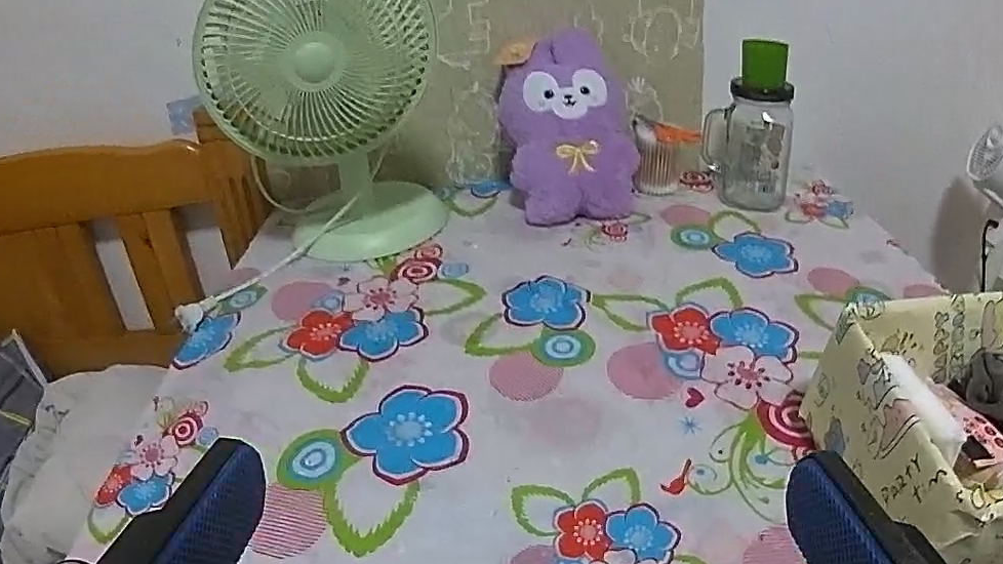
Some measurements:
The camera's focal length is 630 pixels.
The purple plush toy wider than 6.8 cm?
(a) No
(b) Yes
(b)

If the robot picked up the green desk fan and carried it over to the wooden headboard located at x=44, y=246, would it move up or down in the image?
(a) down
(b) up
(a)

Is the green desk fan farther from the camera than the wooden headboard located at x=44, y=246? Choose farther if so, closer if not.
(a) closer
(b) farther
(a)

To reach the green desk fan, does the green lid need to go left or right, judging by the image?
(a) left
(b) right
(a)

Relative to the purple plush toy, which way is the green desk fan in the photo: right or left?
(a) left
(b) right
(a)

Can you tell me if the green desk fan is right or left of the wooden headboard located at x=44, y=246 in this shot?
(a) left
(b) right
(b)

